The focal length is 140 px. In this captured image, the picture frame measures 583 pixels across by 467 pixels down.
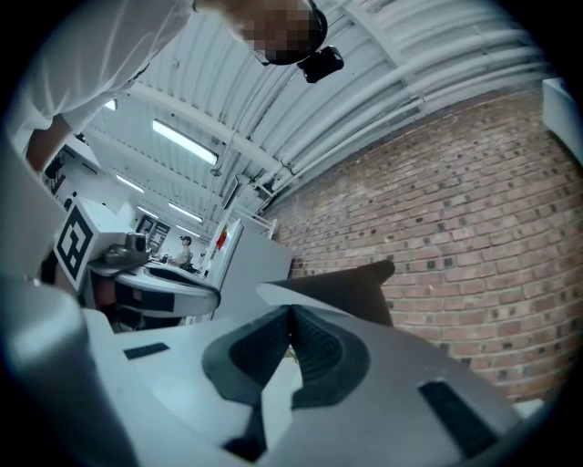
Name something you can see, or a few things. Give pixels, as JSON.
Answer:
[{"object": "lamp", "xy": [351, 284]}]

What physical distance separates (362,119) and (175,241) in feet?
22.185

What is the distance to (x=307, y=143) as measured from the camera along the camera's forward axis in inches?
49.18

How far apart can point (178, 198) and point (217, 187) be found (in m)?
2.096

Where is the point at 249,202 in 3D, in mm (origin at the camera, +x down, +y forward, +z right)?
(-634, 2583, -841)

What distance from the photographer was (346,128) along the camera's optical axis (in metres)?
1.018

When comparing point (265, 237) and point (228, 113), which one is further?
point (228, 113)

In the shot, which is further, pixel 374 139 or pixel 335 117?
pixel 374 139

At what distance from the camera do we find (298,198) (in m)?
1.767

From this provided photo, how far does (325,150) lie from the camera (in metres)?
1.279

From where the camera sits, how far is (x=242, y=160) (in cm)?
211.3

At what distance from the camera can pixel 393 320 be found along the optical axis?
0.471 m

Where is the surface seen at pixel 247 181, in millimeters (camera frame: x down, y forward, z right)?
(-944, 2281, -794)

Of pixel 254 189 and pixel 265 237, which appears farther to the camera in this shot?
pixel 254 189

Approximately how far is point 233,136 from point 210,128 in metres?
0.349

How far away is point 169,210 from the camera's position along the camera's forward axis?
4.086 meters

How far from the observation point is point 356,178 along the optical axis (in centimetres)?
106.5

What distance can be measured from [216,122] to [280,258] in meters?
1.982
